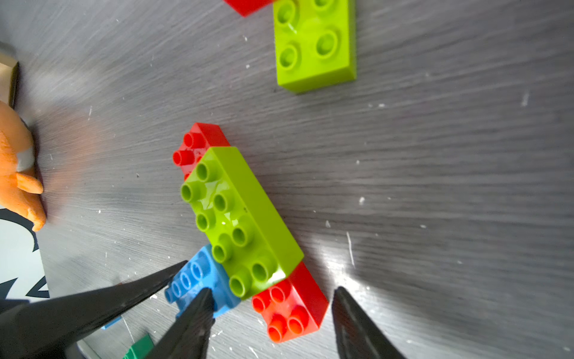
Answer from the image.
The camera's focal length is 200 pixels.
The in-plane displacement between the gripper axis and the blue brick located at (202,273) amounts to 4cm left and 0cm up.
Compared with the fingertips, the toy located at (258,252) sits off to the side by 1cm left.
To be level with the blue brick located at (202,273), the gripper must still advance 1cm.
